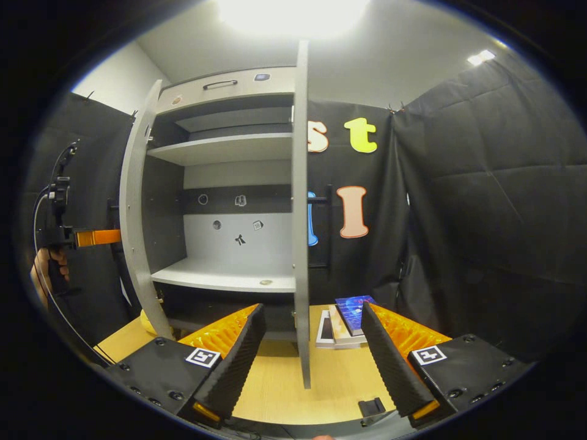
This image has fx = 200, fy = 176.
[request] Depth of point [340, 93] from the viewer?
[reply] 102.3 centimetres
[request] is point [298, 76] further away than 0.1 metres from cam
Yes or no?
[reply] yes
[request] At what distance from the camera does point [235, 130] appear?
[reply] 68.9 centimetres
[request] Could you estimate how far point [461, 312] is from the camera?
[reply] 48.5 centimetres
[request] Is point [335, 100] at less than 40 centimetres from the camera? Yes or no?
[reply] no
